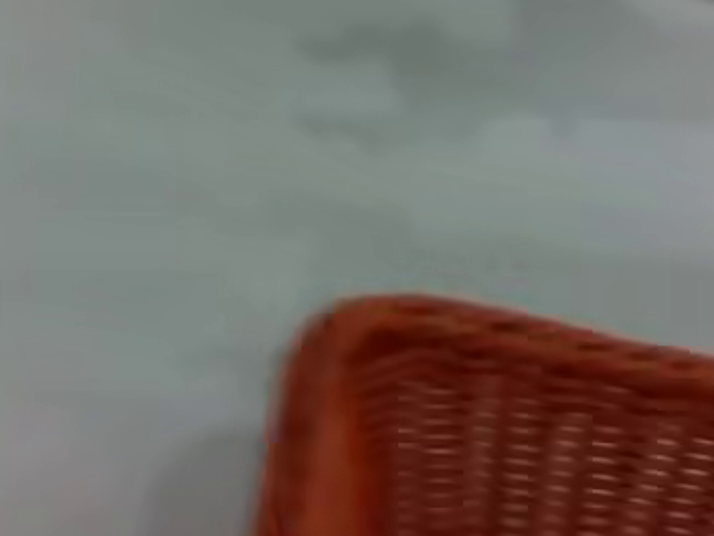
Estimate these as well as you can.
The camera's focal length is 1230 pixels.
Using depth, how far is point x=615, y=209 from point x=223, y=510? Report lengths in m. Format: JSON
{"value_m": 0.235}
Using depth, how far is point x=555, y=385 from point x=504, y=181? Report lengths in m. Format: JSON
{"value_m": 0.202}
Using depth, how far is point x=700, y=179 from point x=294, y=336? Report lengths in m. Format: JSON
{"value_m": 0.219}
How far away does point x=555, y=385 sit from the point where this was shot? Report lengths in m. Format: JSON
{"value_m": 0.351}
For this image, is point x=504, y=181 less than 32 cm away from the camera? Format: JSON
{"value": false}
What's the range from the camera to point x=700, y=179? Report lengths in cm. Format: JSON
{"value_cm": 56.7}
